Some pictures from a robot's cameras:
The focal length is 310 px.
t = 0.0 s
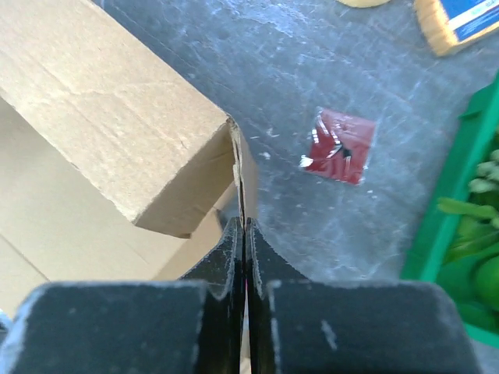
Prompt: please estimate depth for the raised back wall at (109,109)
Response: about 13.9 centimeters

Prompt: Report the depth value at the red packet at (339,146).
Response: about 32.2 centimeters

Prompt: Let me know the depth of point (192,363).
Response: about 3.0 centimeters

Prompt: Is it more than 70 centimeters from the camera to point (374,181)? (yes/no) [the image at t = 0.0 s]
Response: no

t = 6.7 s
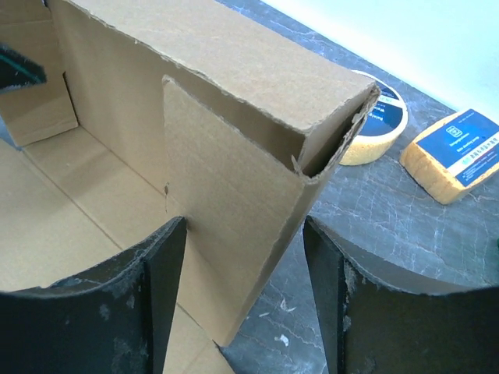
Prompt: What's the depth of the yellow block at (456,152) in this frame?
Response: about 29.6 centimeters

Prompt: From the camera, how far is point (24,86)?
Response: about 22.7 centimeters

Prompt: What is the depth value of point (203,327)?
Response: about 22.3 centimeters

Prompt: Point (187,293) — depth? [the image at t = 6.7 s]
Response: about 21.2 centimeters

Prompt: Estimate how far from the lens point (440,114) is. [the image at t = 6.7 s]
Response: about 37.3 centimeters

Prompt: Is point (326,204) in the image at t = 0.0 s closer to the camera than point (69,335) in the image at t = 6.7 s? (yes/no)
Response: no

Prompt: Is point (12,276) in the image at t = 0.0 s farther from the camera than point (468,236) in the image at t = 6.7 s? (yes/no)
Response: yes

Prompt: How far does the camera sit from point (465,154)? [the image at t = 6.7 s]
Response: about 29.5 centimeters

